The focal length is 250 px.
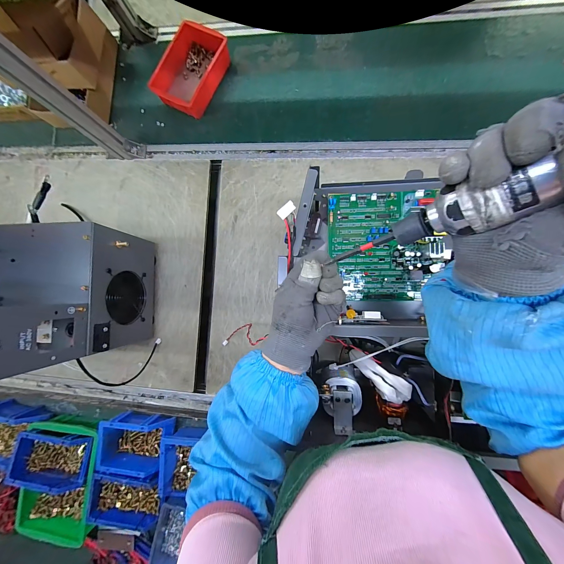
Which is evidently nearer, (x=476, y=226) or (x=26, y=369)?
(x=476, y=226)

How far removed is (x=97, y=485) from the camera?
0.543m

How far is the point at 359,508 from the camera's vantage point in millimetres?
194

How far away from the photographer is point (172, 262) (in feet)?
2.147

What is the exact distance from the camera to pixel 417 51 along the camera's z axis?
1.980 ft

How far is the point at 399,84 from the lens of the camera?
60.2 cm

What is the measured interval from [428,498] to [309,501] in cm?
9.4

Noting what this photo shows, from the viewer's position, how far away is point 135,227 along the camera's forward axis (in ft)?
2.177

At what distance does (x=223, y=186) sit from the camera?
25.36 inches

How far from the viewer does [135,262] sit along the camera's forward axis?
0.555 meters

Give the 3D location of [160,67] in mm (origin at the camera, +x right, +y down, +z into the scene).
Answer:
(-308, -542, 627)

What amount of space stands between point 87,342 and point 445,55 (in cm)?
97.7

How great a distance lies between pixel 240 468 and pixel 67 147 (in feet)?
3.083

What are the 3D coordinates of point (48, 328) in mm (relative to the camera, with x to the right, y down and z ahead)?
(-418, 83, 444)

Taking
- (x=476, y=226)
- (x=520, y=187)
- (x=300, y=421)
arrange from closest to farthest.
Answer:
(x=520, y=187)
(x=476, y=226)
(x=300, y=421)

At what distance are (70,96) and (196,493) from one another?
29.60 inches

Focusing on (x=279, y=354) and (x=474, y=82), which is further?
(x=474, y=82)

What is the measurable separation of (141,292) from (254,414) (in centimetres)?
43.8

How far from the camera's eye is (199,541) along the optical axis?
228 millimetres

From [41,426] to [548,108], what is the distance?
2.965ft

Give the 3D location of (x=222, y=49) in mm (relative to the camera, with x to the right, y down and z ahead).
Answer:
(-146, -572, 610)

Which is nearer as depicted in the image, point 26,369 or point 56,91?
point 26,369

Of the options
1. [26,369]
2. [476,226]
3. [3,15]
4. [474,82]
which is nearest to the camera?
[476,226]
